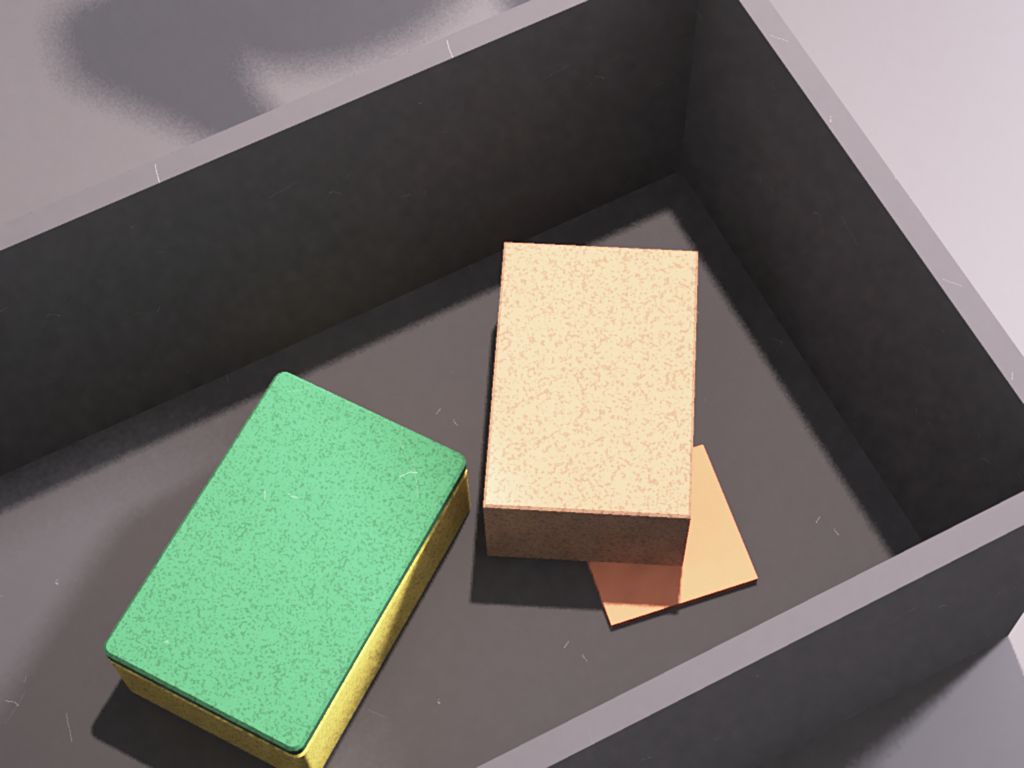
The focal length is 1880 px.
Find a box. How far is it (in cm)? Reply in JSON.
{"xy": [592, 405], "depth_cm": 56.3}
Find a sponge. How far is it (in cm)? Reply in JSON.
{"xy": [292, 574], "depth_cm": 54.8}
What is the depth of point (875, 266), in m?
0.530
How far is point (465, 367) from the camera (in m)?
0.619
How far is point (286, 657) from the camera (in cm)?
53.7
